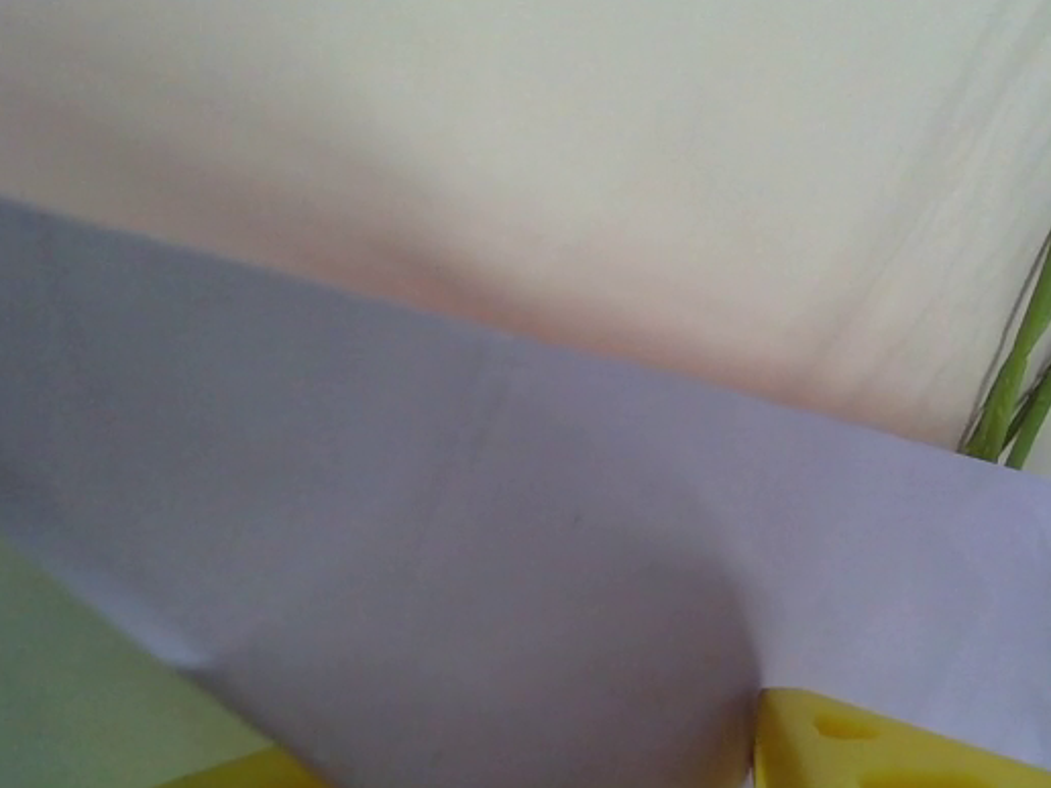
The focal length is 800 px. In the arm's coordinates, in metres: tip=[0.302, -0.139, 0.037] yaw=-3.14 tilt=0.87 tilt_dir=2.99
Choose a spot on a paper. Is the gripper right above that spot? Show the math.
Paper: pixel (502, 573)
Where the gripper would land: (633, 724)
Gap right in the picture ≈ -0.010 m
Gap up in the picture ≈ 0.027 m
Picture right, in the arm's axes = (cos(yaw), sin(yaw)) = (cos(-3.14), sin(-3.14)) = (-1.000, -0.002)
Picture up, in the arm's axes = (-sin(yaw), cos(yaw)) = (0.002, -1.000)
Move = gap right * picture right + gap up * picture up = -0.010 * (-1.000, -0.002) + 0.027 * (0.002, -1.000) = (0.010, -0.027) m
Goal = tip + move = (0.302, -0.139) + (0.010, -0.027) = (0.312, -0.166) m
Distance to move = sqrt(0.010^2 + (-0.027)^2) = 0.029 m
Lined up (within 0.02 m)? 0.029 >= 0.02, so no
